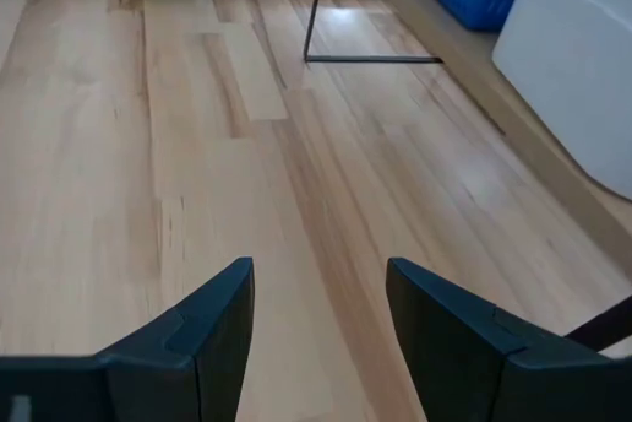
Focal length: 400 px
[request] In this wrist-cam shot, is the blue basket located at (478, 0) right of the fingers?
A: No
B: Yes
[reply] B
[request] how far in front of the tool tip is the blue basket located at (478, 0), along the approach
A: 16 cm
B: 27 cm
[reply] A
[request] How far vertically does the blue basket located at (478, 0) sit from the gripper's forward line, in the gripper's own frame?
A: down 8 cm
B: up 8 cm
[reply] B
